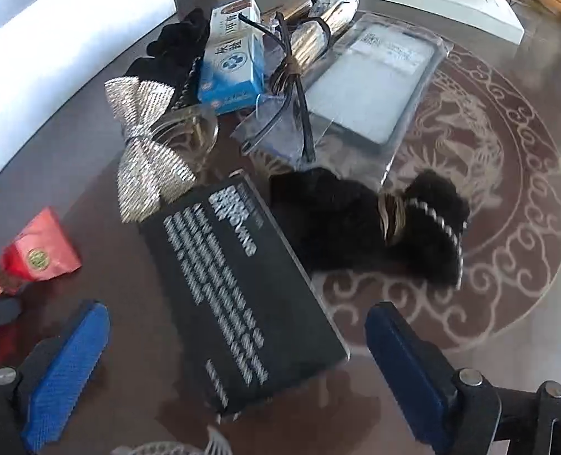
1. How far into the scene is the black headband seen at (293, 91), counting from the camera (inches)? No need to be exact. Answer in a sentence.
From the viewpoint of this photo, the black headband seen at (293, 91) is 8 inches away.
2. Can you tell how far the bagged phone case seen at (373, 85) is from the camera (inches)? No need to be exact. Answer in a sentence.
From where the picture was taken, the bagged phone case seen at (373, 85) is about 9 inches away.
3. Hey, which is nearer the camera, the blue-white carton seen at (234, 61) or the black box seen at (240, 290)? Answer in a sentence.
From the camera's viewpoint, the closer of the blue-white carton seen at (234, 61) and the black box seen at (240, 290) is the black box.
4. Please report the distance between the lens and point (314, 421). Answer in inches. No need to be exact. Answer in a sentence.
Relative to the camera, point (314, 421) sits at a depth of 6 inches.
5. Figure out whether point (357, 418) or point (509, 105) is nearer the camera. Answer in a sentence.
Of point (509, 105) and point (357, 418), nearest the camera position is point (357, 418).
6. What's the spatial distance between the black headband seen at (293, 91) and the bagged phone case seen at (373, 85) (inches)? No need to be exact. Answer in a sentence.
Going straight from the black headband seen at (293, 91) to the bagged phone case seen at (373, 85) covers 3 inches.
